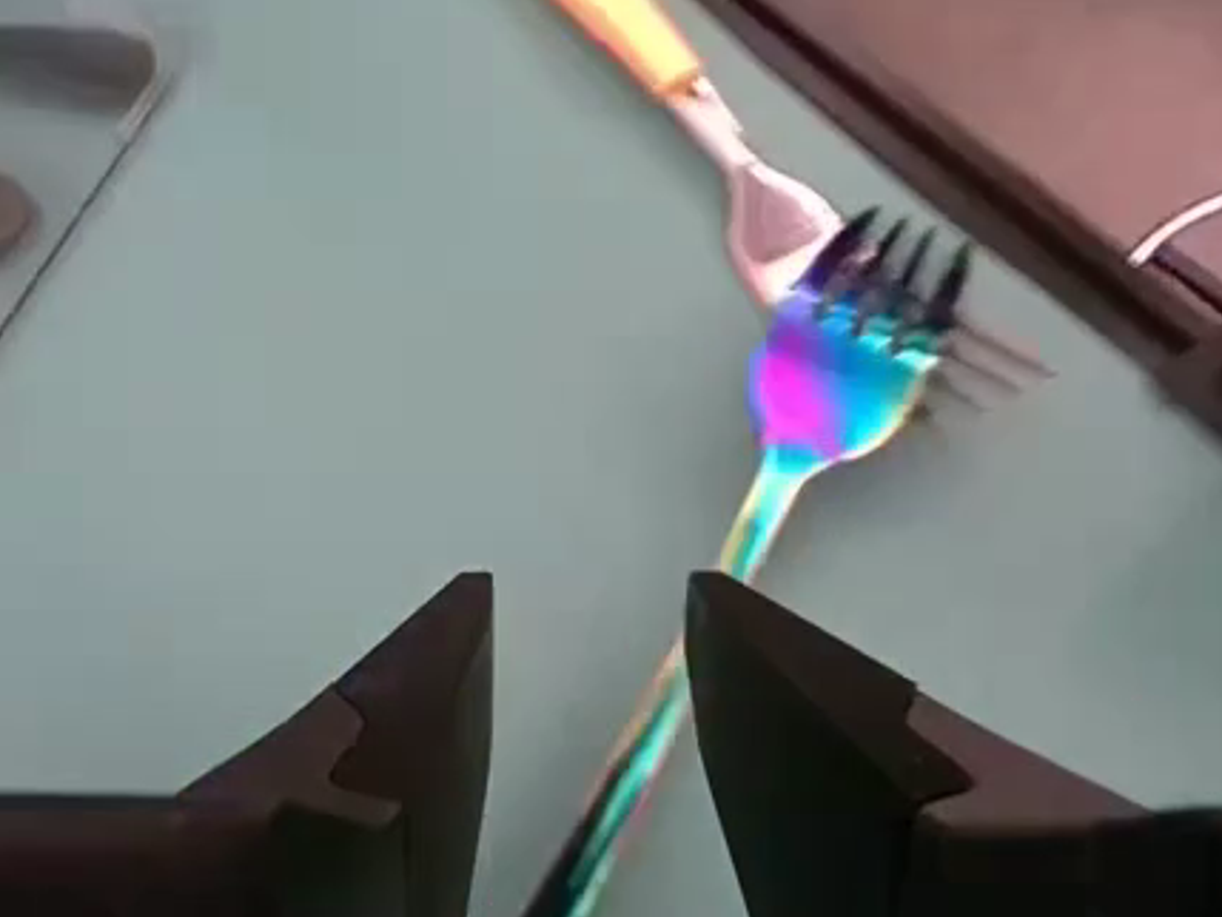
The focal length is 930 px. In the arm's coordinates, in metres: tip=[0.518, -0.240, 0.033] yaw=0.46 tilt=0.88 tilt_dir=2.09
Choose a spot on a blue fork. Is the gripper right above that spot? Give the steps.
Blue fork: pixel (836, 383)
Spot straight below the gripper: (588, 693)
Error right in the image ≈ 0.042 m
Error up in the image ≈ 0.045 m
Image right, in the arm's axes = (cos(yaw), sin(yaw)) = (cos(0.46), sin(0.46)) = (0.896, 0.444)
Image up, in the arm's axes = (-sin(yaw), cos(yaw)) = (-0.444, 0.896)
Move = error right * image right + error up * image up = 0.042 * (0.896, 0.444) + 0.045 * (-0.444, 0.896) = (0.018, 0.059) m
Goal = tip + move = (0.518, -0.240) + (0.018, 0.059) = (0.536, -0.181) m
Distance to move = sqrt(0.018^2 + 0.059^2) = 0.062 m
Lined up (within 0.02 m)? 0.062 >= 0.02, so no
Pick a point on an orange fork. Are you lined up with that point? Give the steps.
Orange fork: pixel (650, 41)
Spot straight below the gripper: (588, 693)
Error right in the image ≈ 0.021 m
Error up in the image ≈ 0.137 m
Image right, in the arm's axes = (cos(yaw), sin(yaw)) = (cos(0.46), sin(0.46)) = (0.896, 0.444)
Image up, in the arm's axes = (-sin(yaw), cos(yaw)) = (-0.444, 0.896)
Move = error right * image right + error up * image up = 0.021 * (0.896, 0.444) + 0.137 * (-0.444, 0.896) = (-0.042, 0.132) m
Goal = tip + move = (0.518, -0.240) + (-0.042, 0.132) = (0.476, -0.108) m
Distance to move = sqrt((-0.042)^2 + 0.132^2) = 0.139 m
Lined up (within 0.02 m)? 0.139 >= 0.02, so no
